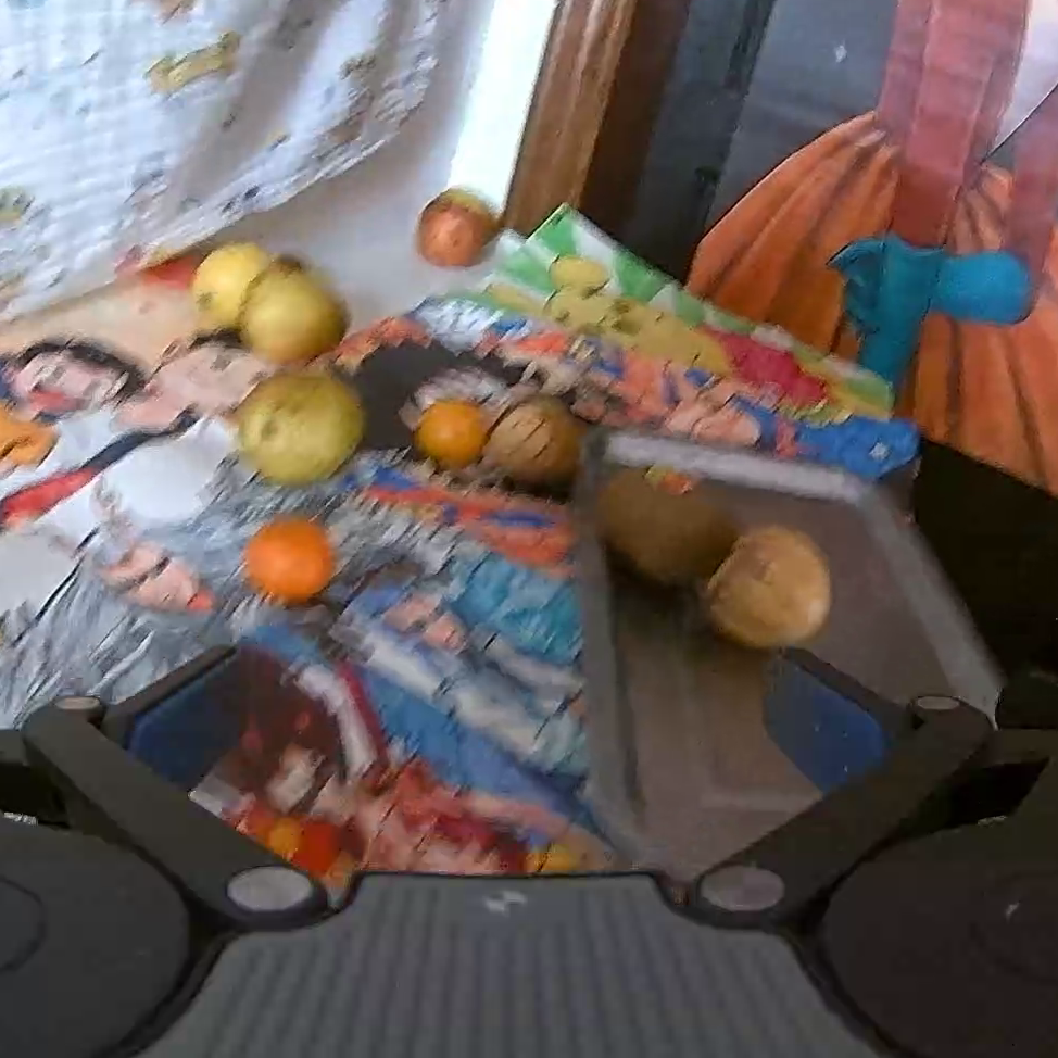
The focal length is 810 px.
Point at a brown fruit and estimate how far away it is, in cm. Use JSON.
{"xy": [768, 600], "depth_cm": 31.3}
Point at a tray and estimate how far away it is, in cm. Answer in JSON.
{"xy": [690, 777], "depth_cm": 25.9}
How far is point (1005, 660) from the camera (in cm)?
97.7
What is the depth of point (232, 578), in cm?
28.7
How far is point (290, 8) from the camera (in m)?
0.466
